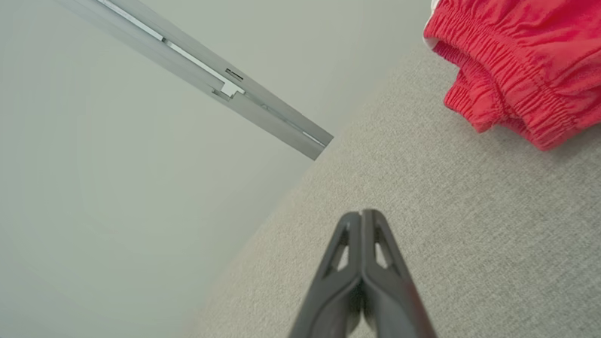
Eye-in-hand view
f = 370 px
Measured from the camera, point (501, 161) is 20.0 centimetres away.
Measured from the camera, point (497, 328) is 15.7 centimetres away.
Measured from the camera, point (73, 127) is 74.7 centimetres away.
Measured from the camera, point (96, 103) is 72.6 centimetres away.
